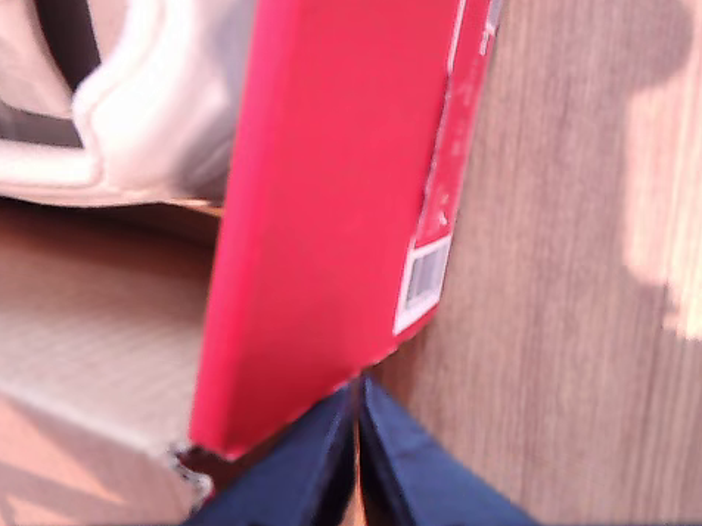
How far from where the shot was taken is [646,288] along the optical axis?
16.4cm

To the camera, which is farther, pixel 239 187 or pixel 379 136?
pixel 379 136

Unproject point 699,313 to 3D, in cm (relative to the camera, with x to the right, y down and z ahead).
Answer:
(8.2, 1.2, 16.0)

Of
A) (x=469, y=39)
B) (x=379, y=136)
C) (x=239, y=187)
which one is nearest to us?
(x=239, y=187)

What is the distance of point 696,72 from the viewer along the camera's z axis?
15.4 cm

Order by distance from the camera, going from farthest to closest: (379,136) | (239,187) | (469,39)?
1. (469,39)
2. (379,136)
3. (239,187)

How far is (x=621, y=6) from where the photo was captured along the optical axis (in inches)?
6.23

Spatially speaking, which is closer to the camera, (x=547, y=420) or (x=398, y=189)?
(x=398, y=189)

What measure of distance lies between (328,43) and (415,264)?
0.071m

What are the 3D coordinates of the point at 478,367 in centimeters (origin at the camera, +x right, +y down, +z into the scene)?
(3.5, 2.9, 18.2)

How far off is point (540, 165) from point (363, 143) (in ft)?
0.251

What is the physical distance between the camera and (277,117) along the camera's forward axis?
84mm

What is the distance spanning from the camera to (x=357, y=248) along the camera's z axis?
11.8cm

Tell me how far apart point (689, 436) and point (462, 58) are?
0.106 metres

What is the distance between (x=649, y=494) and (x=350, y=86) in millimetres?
133

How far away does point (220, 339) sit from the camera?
0.089 meters

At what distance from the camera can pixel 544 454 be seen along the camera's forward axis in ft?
0.585

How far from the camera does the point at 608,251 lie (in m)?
0.166

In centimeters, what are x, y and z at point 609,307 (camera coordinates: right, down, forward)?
(6.4, 1.1, 16.7)

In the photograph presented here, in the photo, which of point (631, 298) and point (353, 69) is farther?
point (631, 298)

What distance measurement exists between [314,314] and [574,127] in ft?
0.306

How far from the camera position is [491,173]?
0.174 m

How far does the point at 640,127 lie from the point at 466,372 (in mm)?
76
